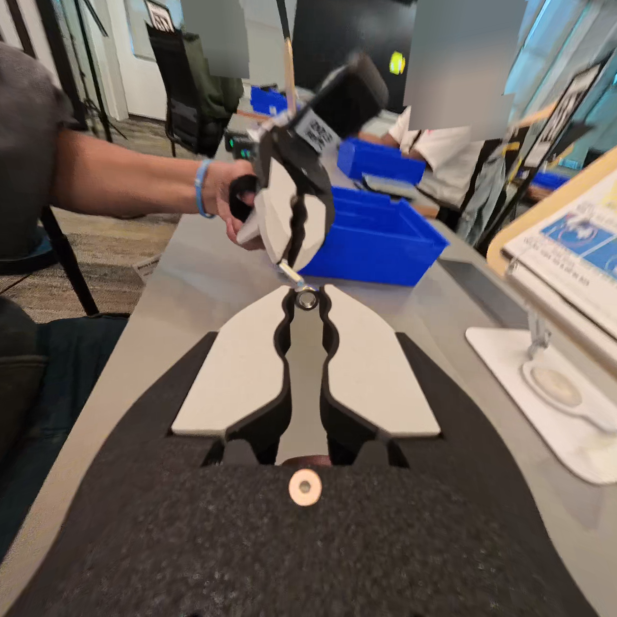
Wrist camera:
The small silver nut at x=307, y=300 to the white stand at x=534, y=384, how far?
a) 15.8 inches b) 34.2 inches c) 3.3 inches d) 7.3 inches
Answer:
a)
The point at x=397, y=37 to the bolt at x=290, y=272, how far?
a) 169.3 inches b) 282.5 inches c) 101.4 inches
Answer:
a)
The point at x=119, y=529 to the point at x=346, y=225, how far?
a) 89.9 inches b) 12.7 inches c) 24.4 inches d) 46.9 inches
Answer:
c)
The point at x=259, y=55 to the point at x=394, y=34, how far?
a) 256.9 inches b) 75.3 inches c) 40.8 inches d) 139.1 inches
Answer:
b)
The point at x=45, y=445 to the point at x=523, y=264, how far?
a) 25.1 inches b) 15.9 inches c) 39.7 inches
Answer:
a)
